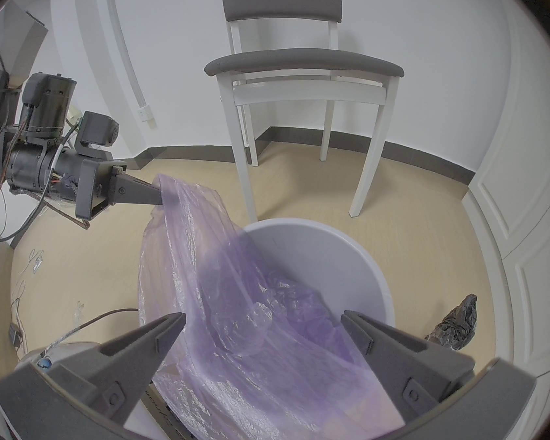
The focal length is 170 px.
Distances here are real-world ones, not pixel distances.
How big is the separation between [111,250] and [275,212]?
0.683m

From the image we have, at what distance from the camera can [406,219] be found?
20.95 inches

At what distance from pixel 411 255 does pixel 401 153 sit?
613 millimetres

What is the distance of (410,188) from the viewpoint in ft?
2.111

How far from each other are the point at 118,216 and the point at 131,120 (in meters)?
0.654

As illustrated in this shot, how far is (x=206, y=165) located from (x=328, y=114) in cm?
63.6

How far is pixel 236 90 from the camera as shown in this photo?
0.267 meters

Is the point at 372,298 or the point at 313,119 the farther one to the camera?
the point at 313,119

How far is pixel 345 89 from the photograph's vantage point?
27.5cm

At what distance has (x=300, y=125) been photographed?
86.1cm

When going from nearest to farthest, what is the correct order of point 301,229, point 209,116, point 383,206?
point 301,229
point 383,206
point 209,116

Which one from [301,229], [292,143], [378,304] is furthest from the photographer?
[292,143]

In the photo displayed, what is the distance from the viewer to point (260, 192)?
0.656 meters

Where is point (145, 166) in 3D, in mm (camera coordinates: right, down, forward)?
(-881, -383, 950)

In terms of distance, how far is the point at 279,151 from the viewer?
87.6 cm

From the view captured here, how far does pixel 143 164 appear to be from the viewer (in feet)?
3.109

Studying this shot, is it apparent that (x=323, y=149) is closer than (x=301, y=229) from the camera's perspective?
No

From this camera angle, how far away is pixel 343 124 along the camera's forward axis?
2.571 feet

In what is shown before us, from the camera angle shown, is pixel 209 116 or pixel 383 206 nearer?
pixel 383 206

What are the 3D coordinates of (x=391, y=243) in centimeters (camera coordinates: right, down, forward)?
(36.5, 6.7, 47.2)

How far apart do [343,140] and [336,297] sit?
859mm

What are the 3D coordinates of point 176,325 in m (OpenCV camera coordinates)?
(-0.049, 0.054, 0.068)

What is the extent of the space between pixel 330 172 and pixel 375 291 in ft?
2.102
